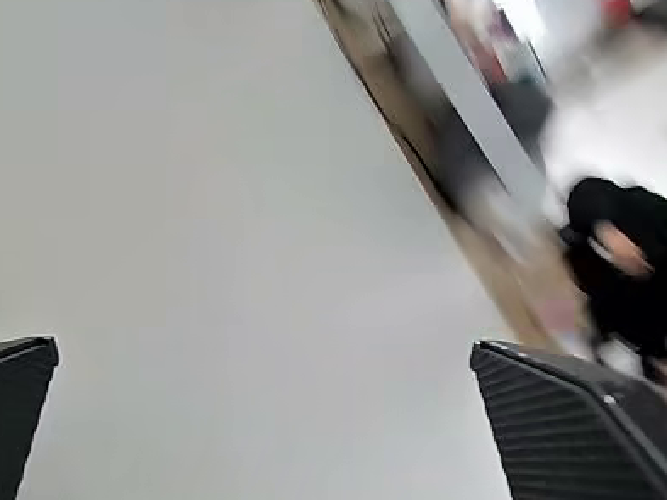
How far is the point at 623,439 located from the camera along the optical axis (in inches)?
2.37

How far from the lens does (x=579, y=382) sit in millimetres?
71

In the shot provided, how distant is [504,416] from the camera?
0.289 ft

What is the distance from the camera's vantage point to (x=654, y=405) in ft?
0.221

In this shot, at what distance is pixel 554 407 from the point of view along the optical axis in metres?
0.073

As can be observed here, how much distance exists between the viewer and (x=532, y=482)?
0.248 ft

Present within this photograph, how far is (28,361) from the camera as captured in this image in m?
0.083

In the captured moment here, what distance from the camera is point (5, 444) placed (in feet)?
0.239
